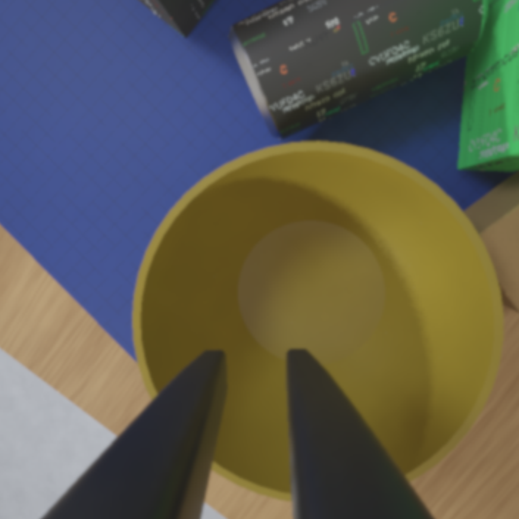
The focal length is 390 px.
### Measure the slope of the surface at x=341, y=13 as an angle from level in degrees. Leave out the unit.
4

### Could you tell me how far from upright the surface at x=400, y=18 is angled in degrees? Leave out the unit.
71

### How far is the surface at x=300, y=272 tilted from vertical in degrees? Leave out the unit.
90

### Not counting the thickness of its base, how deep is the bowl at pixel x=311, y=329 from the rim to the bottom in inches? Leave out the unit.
3.0

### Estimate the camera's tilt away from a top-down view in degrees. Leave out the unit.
10

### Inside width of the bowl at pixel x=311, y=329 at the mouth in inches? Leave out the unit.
6.4

